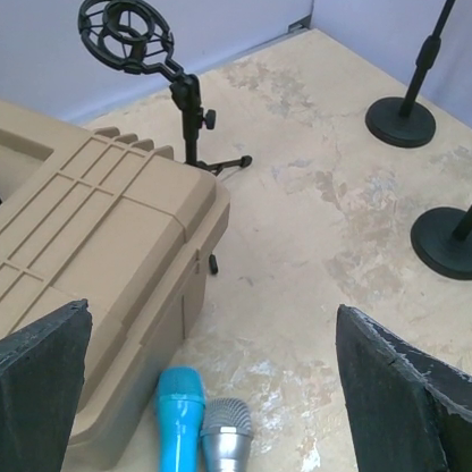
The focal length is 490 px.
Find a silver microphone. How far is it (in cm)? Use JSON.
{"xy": [227, 423], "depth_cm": 43.5}
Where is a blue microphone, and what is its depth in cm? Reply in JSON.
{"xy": [180, 399], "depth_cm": 44.4}
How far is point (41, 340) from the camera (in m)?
0.108
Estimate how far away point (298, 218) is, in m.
0.646
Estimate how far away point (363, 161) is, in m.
0.721
